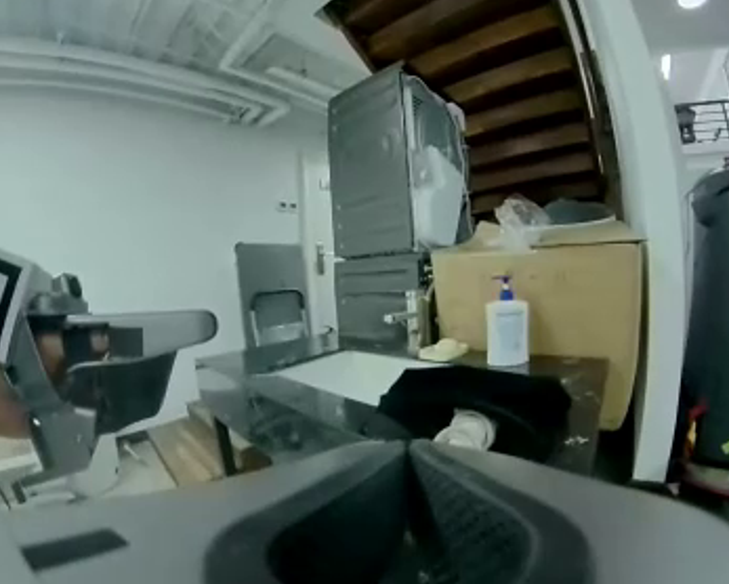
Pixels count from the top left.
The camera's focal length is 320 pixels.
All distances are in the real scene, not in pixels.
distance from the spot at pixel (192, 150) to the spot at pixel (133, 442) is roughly 7.6 feet
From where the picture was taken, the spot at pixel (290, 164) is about 10.1 feet away.
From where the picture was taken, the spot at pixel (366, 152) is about 4.5 feet away.
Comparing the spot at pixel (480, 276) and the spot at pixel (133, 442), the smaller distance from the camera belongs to the spot at pixel (480, 276).
